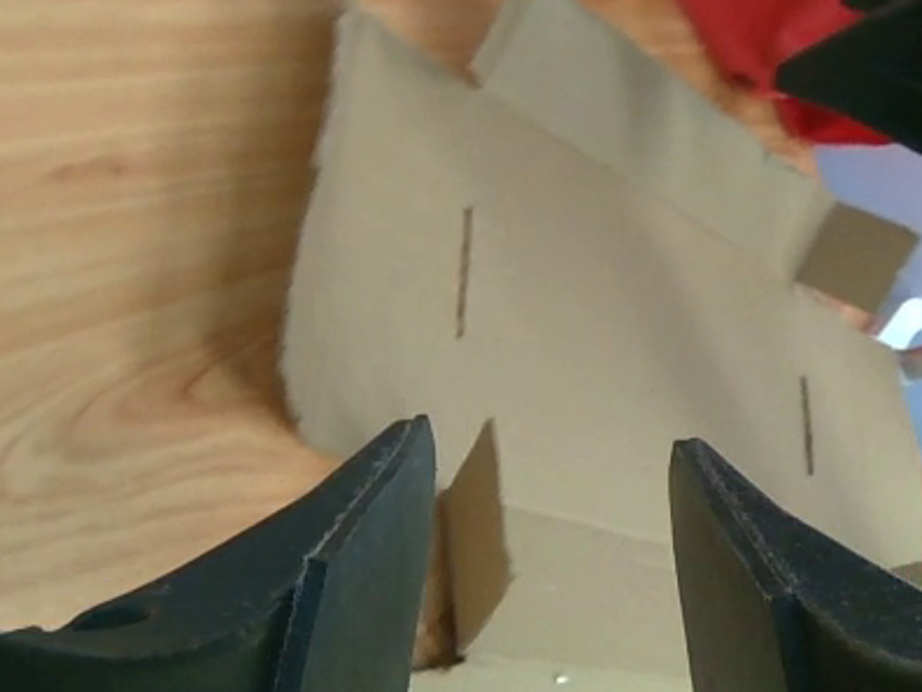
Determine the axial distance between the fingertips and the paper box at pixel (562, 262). about 21.8 cm
